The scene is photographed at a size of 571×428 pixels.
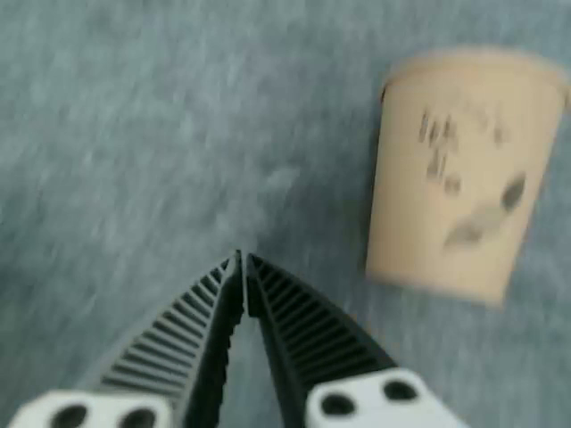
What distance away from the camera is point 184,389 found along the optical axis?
0.267 ft

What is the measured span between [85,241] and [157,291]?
37 millimetres

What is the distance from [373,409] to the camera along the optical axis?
72mm

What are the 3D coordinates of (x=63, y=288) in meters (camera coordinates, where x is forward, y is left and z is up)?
(0.175, 0.091, -0.033)

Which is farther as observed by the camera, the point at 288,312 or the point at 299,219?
the point at 299,219

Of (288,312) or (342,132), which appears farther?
(342,132)

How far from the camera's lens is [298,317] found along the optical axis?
10.4 centimetres

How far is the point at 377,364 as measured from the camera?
0.09m

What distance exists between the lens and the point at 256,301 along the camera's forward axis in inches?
4.68

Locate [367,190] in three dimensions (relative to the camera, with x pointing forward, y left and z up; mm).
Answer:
(182, -40, 9)

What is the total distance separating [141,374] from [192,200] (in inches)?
3.97

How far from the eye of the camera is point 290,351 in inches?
3.61

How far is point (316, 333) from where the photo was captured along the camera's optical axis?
0.320 feet

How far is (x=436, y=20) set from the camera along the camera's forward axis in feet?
0.59

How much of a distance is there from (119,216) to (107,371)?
102 millimetres

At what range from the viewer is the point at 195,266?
0.584 feet

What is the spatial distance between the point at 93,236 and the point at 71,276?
19 millimetres

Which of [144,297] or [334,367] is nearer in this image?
[334,367]

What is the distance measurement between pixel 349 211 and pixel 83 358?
13.2cm

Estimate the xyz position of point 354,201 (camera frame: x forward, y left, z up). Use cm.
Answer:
(18.1, -3.5, 0.4)

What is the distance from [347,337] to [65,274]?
13.3cm
